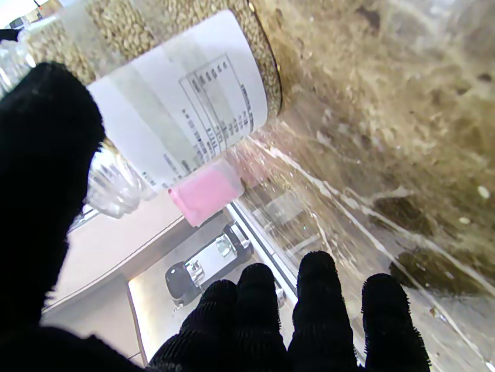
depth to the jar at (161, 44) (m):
0.109
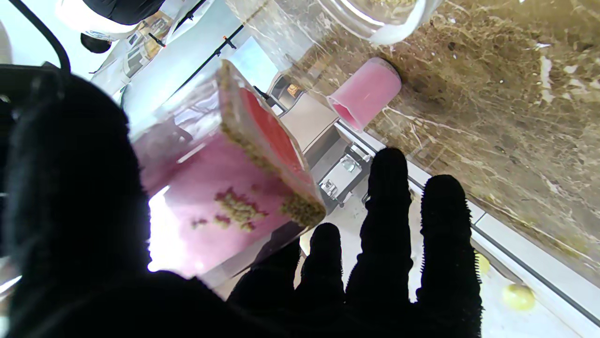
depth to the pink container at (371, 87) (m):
0.304
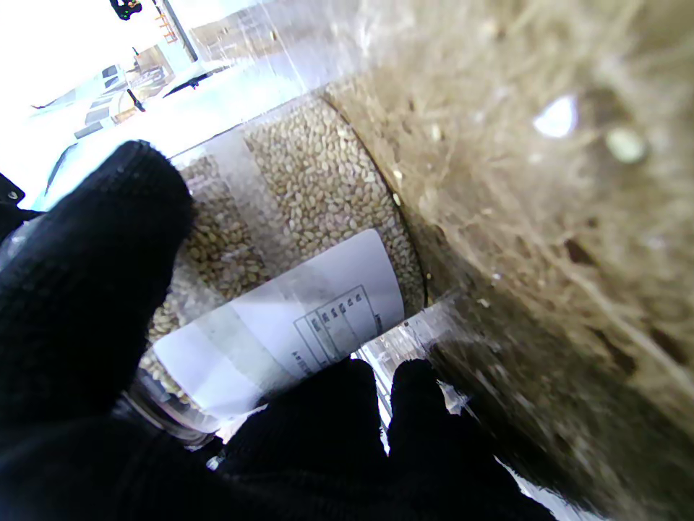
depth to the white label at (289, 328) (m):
0.097
